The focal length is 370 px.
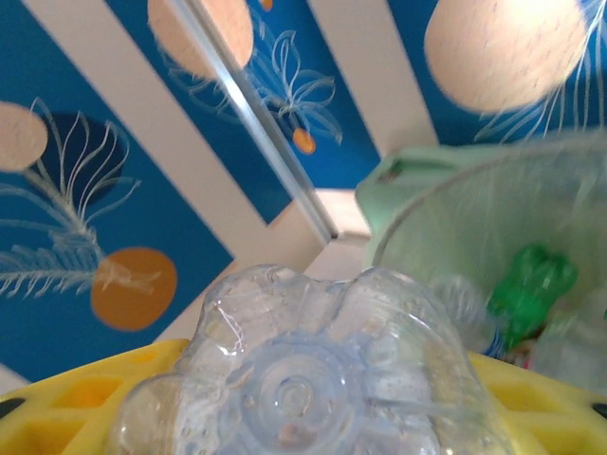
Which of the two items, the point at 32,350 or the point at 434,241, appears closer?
the point at 434,241

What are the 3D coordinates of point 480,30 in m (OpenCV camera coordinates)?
(0.202, -0.223, 0.418)

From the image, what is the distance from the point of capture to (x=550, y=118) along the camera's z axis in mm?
436

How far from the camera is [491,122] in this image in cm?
48.7

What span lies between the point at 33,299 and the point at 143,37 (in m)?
0.494

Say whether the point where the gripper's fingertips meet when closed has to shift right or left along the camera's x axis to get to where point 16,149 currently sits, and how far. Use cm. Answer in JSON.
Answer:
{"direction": "left", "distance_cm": 44.9}

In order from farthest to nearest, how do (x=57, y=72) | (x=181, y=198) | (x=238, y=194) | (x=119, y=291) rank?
(x=238, y=194) > (x=181, y=198) > (x=119, y=291) > (x=57, y=72)

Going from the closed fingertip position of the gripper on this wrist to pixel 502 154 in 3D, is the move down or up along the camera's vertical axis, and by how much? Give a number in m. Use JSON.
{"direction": "up", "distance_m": 0.109}

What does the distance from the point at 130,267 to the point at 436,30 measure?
63.6 cm

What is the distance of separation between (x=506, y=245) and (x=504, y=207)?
52 millimetres

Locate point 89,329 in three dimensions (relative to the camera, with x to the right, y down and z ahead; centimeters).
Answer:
(-38.5, 18.5, 67.1)

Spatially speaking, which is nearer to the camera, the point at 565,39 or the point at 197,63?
the point at 565,39

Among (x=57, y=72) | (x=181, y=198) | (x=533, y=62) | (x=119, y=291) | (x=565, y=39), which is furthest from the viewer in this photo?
(x=181, y=198)

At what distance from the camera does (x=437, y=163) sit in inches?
20.80

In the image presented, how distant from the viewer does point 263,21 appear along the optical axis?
0.629m

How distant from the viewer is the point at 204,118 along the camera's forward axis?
2.493ft

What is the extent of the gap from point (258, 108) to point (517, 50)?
1.694 feet

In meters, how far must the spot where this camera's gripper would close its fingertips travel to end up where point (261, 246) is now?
0.793

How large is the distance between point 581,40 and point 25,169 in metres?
0.758

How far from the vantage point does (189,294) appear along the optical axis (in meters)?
0.783

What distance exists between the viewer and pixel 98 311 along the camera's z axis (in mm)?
677

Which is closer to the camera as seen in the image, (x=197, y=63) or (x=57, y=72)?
(x=57, y=72)

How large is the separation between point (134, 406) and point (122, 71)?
728 mm

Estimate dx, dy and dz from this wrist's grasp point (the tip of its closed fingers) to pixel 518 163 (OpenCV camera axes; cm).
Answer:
(21.5, -9.8, 27.5)

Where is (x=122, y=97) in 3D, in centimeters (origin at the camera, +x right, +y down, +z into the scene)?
(-32.1, -23.4, 66.4)

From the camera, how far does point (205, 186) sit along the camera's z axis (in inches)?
30.67

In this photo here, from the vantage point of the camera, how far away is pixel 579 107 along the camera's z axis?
408mm
